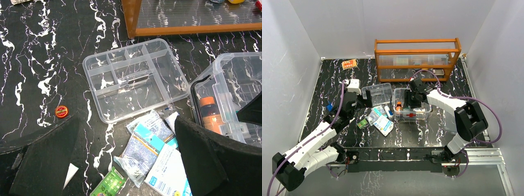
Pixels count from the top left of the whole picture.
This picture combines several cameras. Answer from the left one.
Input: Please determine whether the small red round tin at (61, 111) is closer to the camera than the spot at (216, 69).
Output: no
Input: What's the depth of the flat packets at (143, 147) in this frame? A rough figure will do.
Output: 306 mm
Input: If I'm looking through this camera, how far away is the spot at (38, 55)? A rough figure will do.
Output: 363 mm
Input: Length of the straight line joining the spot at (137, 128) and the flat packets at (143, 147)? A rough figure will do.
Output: 37 mm
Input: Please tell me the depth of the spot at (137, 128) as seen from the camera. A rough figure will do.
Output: 312 mm
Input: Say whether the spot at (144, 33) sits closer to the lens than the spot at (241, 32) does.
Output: yes
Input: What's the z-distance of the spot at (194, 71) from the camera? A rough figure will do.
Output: 393 mm
